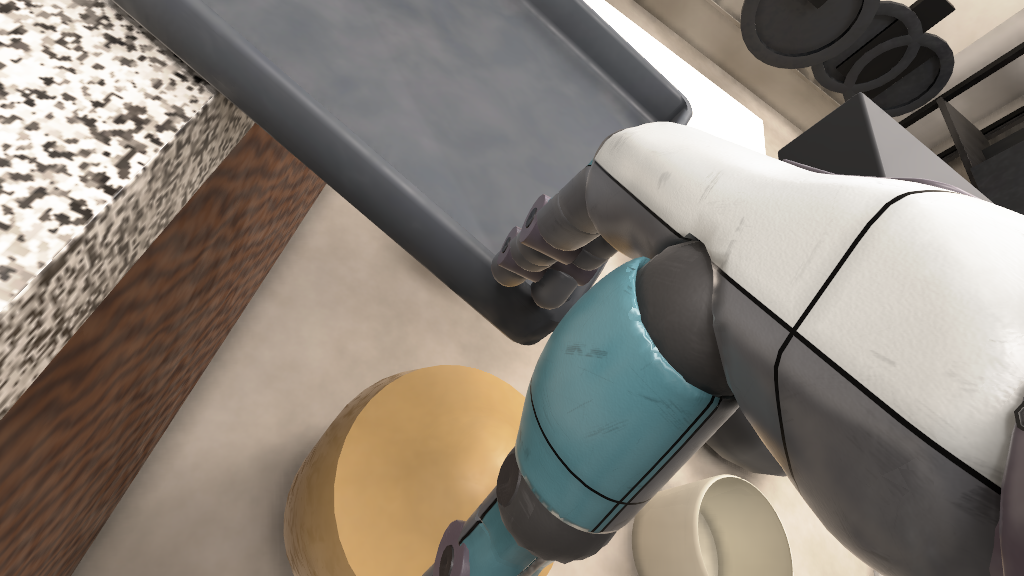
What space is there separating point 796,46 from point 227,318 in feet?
8.659

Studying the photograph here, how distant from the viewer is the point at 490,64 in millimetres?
416

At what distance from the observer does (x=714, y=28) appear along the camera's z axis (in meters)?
2.808

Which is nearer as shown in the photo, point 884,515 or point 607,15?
point 884,515

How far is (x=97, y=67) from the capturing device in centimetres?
27.8

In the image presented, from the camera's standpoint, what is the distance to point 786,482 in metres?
1.738

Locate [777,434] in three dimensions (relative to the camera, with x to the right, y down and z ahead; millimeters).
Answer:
(40, 22, 79)

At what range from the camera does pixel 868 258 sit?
71mm

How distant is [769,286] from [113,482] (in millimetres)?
982

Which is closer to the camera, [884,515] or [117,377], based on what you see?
[884,515]

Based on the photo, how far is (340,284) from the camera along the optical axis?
1.274 metres

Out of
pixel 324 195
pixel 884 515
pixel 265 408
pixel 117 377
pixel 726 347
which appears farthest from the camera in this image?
pixel 324 195

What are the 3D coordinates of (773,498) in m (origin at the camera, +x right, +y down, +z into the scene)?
(0.829, 0.667, 1.676)

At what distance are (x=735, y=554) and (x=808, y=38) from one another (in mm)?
2237

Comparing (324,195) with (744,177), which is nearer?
(744,177)

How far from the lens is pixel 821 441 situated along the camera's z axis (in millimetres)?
70

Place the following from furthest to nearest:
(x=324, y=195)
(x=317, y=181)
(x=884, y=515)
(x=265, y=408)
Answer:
(x=324, y=195) > (x=317, y=181) > (x=265, y=408) > (x=884, y=515)

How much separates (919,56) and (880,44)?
7.55 inches

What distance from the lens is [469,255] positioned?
0.930 ft

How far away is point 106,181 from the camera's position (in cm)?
25.5

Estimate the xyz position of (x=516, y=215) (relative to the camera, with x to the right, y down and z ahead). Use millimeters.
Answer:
(3, -49, 356)
